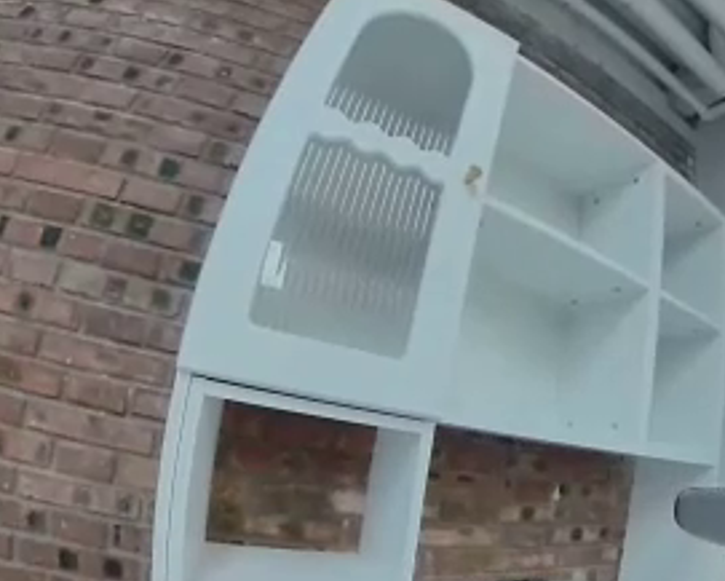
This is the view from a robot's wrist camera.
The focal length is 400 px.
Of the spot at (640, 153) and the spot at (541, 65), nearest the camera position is the spot at (640, 153).
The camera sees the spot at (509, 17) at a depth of 1146 mm.
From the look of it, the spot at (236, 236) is 477 mm from the camera.
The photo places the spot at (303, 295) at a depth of 482 mm.
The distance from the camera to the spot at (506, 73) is 638 mm.
